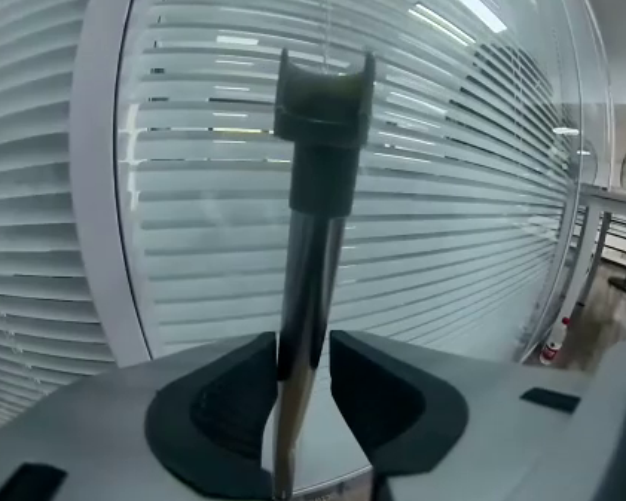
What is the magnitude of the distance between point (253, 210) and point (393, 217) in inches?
5.53

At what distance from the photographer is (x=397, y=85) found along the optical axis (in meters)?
0.17

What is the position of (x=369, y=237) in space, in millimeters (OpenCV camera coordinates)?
(56, -13, 219)

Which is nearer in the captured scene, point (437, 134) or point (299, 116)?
point (299, 116)

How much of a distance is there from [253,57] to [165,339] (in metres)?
0.25

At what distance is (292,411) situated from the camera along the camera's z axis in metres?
0.11

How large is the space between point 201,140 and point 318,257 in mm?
131

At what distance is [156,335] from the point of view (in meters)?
0.17

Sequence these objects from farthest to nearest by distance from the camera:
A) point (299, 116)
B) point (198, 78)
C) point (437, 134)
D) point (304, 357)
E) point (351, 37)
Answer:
1. point (437, 134)
2. point (351, 37)
3. point (198, 78)
4. point (304, 357)
5. point (299, 116)

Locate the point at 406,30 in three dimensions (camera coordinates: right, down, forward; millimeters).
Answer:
(99, -222, 157)

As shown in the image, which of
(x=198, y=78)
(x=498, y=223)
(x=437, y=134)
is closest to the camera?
(x=198, y=78)

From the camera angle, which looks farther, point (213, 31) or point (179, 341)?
point (179, 341)

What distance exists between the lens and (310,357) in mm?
94

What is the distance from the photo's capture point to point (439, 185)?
23.4cm

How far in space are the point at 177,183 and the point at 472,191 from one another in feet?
1.10

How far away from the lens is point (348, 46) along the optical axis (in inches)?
5.82

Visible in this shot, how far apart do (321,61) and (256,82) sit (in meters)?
0.06

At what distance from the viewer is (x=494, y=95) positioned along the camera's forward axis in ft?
0.74

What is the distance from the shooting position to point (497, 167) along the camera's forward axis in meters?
0.27

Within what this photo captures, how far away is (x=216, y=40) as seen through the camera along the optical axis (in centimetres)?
11.5

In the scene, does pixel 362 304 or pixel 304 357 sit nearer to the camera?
pixel 304 357

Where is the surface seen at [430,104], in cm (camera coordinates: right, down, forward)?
(12.7, -15.2, 19.4)

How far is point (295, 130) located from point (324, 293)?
2.23 inches
